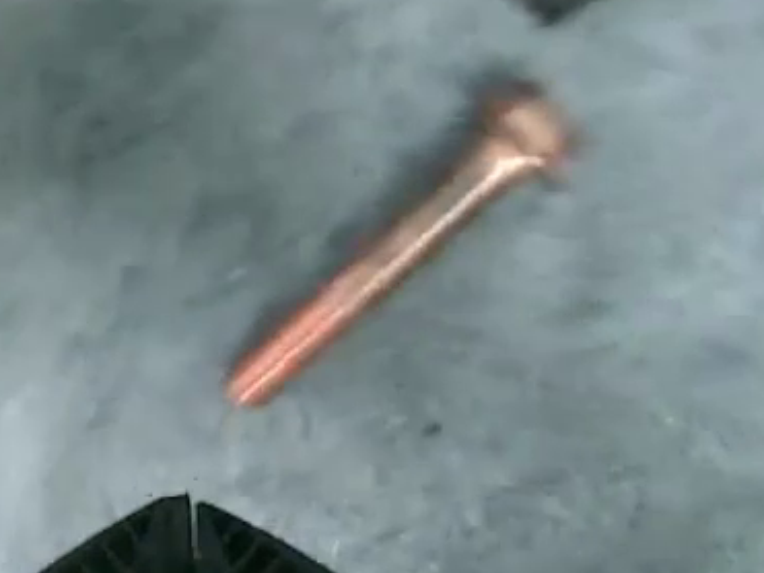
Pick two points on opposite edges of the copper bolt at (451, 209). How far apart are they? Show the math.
Real size ≈ 7.2 cm
Opposite edges: (277, 393), (553, 104)
Size in pixels = √((553 - 277)² + (393 - 104)²) = 400 px
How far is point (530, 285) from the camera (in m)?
0.172
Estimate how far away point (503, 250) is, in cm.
17.1
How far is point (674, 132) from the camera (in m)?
0.162
